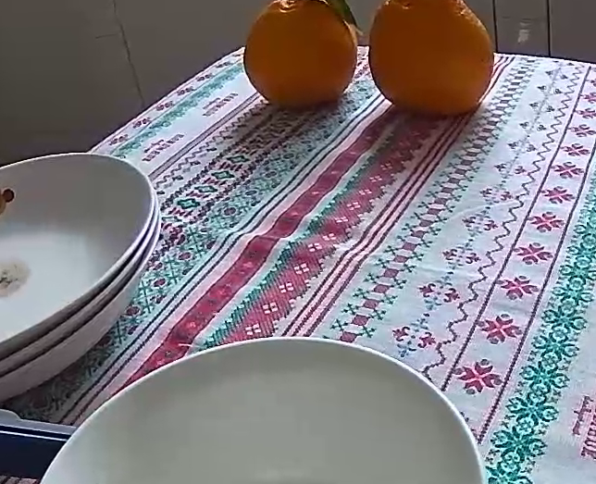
Depth comparison between the spot at pixel <121, 330> and the spot at pixel <250, 157>: which is farther? The spot at pixel <250, 157>
Find the distance between the spot at pixel <404, 447> and the camera. No need to be exact. 157mm
Is it the spot at pixel <477, 307> or the spot at pixel <520, 63> that's farther from the camera? The spot at pixel <520, 63>
the spot at pixel <176, 76> further from lens than the spot at pixel <279, 197> Yep
